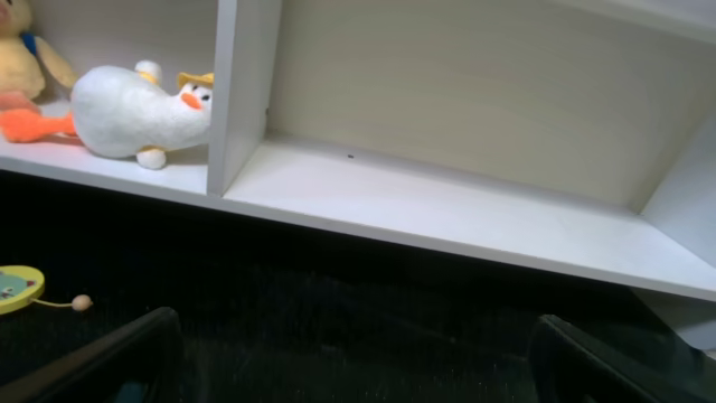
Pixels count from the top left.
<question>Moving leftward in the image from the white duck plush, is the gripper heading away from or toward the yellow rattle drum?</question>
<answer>Toward.</answer>
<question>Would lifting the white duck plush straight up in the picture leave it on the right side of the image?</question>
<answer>No.</answer>
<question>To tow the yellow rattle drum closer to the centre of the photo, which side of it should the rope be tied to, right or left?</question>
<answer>Right.</answer>
